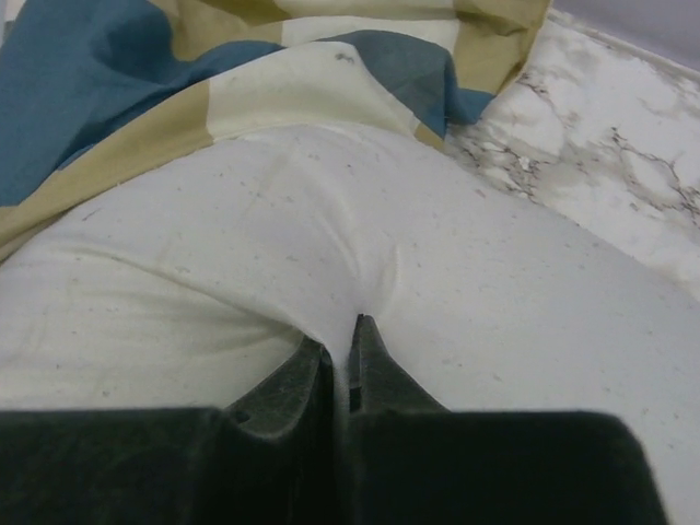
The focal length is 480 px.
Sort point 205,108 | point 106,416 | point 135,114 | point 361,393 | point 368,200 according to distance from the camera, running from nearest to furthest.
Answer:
point 106,416, point 361,393, point 368,200, point 205,108, point 135,114

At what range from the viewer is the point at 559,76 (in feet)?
1.31

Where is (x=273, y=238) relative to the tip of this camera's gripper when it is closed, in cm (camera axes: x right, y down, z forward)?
(-2.2, -2.7, -1.3)

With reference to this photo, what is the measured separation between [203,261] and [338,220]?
0.134ft

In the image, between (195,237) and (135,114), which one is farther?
(135,114)

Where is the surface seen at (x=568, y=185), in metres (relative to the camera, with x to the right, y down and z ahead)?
(0.172, -0.061, 0.366)

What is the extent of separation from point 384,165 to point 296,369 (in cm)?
8.5

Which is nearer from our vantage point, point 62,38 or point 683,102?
point 62,38

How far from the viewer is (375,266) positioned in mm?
146

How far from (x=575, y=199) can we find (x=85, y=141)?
1.079ft

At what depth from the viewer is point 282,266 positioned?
13.2 cm

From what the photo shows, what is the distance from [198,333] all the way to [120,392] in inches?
0.99

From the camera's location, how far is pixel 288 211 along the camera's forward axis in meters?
0.14

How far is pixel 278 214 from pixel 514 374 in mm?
94

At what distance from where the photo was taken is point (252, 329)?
135 mm

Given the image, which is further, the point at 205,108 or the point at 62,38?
the point at 62,38

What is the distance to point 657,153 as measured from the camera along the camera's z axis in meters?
0.37

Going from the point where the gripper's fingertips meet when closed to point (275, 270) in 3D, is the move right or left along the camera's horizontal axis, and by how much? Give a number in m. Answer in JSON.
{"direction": "left", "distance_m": 0.021}

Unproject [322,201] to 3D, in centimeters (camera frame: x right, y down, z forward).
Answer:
(-0.8, -1.8, 14.5)

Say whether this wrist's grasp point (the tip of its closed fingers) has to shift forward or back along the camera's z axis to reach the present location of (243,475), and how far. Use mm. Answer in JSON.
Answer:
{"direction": "back", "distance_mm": 107}

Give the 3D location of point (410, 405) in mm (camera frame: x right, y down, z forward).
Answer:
(10, 24, 79)

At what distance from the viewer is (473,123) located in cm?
37.6

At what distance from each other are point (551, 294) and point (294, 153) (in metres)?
0.10

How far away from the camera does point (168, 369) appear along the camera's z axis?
0.13m

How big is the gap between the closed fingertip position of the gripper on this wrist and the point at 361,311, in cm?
1.3

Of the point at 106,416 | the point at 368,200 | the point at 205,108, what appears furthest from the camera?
the point at 205,108

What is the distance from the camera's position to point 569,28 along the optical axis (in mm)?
414
